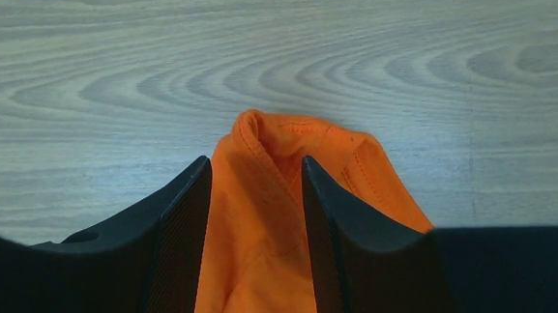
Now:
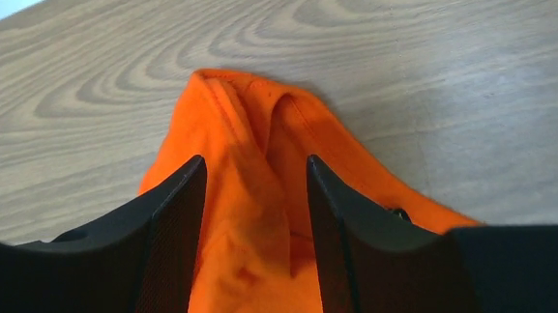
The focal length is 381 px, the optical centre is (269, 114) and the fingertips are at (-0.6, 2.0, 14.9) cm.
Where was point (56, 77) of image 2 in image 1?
[118, 63]
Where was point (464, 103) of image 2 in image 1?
[518, 176]
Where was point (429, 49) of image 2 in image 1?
[496, 125]
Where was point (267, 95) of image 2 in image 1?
[349, 138]
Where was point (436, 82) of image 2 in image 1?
[496, 153]
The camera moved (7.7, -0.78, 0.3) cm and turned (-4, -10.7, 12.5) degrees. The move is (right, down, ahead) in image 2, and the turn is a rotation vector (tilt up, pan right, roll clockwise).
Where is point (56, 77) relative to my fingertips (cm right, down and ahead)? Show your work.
Same point in image 1: (118, 63)
Lens distortion: small
With the camera's turn undone = (118, 63) rotated by (4, 10.7, -12.5) degrees = (184, 64)
Disparity in x = 184 - 56 = 128 px
Pixels from centre = 184 - 269 = -85 px
Depth = (focal length × move right - pixels from centre × move ahead) / disparity = (381 × 7.7 - (-85) × 0.3) / 128 = (2933.7 - (-25.5)) / 128 = 2959.2 / 128 = 23.1 cm
Right of the camera ≈ -13.1 cm
Down from the camera ≈ -2.2 cm
Offset = (right, down, depth) - fingertips = (-13.1, -2.2, 23.1) - (-0.6, 2.0, 14.9) = (-12.5, -4.2, 8.2) cm
Between the fingers? no
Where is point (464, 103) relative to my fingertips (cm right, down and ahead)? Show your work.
Same point in image 1: (518, 176)
Lens distortion: small
With the camera's turn undone = (518, 176) rotated by (4, 10.7, -12.5) degrees = (640, 84)
Disparity in x = 640 - 464 = 176 px
Pixels from centre = 640 - 269 = 371 px
Depth = (focal length × move right - pixels from centre × move ahead) / disparity = (381 × 7.7 - 371 × 0.3) / 176 = (2933.7 - 111.3) / 176 = 2822.4 / 176 = 16.0 cm
Right of the camera = (x - centre x) × depth / focal length = (464 - 269) × 16.0 / 381 = 8.2 cm
Down from the camera = (y - centre y) × depth / focal length = (103 - 114) × 16.0 / 381 = -0.5 cm
Offset = (right, down, depth) - fingertips = (8.2, -0.5, 16.0) - (-0.6, 2.0, 14.9) = (8.8, -2.5, 1.1) cm
Between the fingers? no
